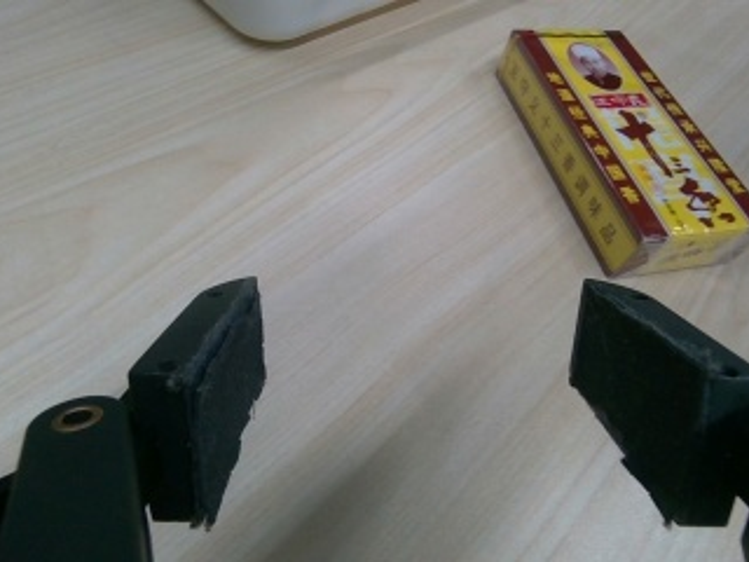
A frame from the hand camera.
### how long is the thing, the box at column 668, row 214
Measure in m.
0.124 metres

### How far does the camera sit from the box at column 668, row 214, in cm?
17.6 centimetres

